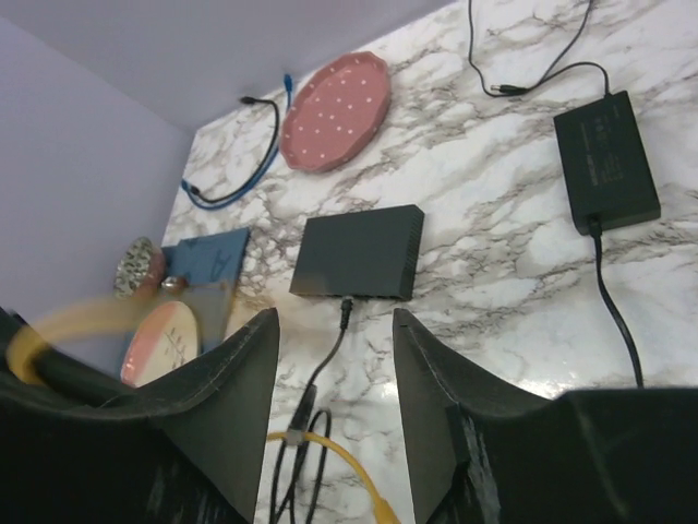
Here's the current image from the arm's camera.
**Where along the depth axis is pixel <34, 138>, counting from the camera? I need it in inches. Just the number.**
27.8

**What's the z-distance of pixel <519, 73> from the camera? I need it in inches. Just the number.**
18.0

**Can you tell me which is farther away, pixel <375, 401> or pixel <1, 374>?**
pixel <375, 401>

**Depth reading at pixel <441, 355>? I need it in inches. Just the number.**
3.9

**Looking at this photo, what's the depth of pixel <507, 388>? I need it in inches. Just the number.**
3.2

